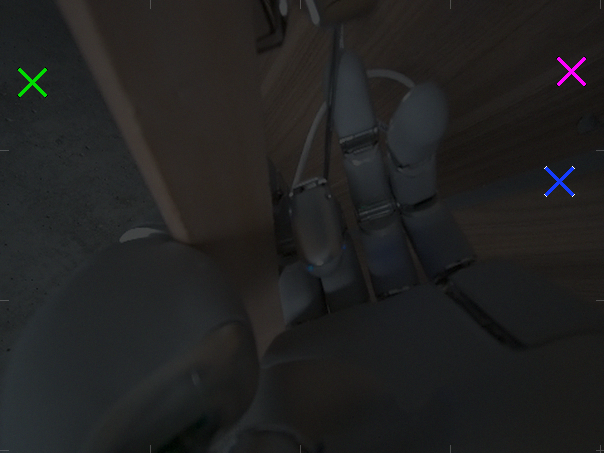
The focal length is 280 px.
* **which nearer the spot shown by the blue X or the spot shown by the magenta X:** The spot shown by the magenta X
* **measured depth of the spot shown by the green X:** 0.579m
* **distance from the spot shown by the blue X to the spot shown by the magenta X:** 0.093m
